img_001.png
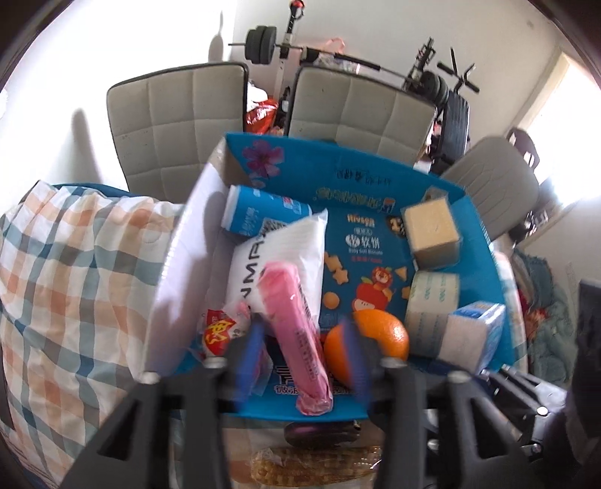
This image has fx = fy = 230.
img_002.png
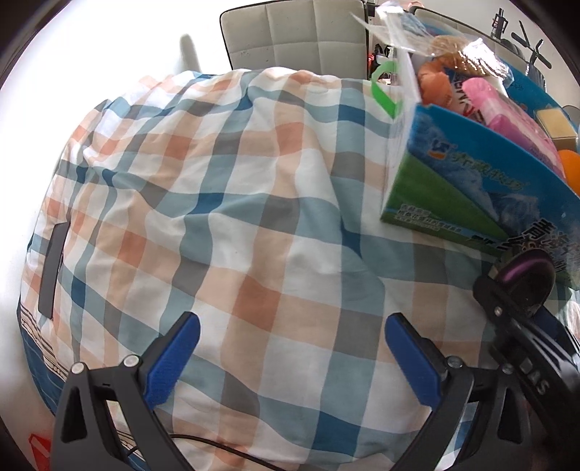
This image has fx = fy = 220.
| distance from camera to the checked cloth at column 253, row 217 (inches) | 6.5 |
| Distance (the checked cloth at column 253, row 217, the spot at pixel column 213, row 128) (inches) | 5.3 |
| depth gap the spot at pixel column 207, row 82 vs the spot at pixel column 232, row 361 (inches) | 5.7 |
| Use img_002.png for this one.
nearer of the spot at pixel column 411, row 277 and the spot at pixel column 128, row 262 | spot at pixel column 411, row 277 |
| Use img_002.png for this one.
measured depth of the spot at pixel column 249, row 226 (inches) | 6.4 |
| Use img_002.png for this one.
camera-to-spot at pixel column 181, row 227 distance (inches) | 6.8 |
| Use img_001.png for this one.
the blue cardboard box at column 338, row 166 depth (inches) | 9.8 |
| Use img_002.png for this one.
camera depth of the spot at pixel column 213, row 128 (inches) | 8.5 |
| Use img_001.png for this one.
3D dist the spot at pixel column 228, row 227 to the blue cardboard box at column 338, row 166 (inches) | 5.5 |
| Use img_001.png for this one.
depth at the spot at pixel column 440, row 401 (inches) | 2.4 |
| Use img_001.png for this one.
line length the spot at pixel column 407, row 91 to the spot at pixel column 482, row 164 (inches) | 22.0 |
